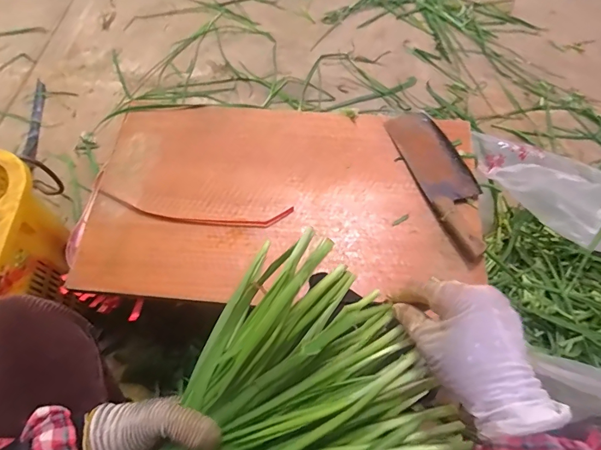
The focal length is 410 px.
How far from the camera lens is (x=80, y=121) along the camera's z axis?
113.2 centimetres

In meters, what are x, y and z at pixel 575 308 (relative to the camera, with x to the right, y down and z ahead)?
(0.504, 0.153, 0.745)

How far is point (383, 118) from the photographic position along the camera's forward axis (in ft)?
2.338

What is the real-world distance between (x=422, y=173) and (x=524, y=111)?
642mm

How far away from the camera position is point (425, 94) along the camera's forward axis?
111.9 centimetres

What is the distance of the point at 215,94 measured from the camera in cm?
115.0

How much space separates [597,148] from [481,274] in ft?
2.392

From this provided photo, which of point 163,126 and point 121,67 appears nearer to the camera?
point 163,126

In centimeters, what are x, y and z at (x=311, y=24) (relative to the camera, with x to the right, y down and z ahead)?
(3.3, -61.7, 124.9)

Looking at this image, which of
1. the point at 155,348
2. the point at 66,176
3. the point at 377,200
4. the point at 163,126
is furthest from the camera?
the point at 66,176

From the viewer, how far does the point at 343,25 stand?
1.239 metres

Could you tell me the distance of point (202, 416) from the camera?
328 millimetres

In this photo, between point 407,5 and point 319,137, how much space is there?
0.850 metres

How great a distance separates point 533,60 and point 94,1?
53.96 inches

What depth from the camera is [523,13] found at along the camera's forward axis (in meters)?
1.262

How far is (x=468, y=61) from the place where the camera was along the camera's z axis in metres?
1.168

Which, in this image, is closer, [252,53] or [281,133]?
[281,133]

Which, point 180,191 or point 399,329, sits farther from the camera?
point 180,191

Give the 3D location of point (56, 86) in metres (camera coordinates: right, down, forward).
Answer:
(-0.722, -0.411, 1.198)

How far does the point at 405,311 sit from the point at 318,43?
1072mm

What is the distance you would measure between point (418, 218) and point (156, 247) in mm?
405

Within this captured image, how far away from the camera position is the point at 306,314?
0.372 metres

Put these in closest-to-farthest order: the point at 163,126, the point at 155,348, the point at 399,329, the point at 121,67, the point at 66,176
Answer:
the point at 399,329 < the point at 163,126 < the point at 155,348 < the point at 66,176 < the point at 121,67
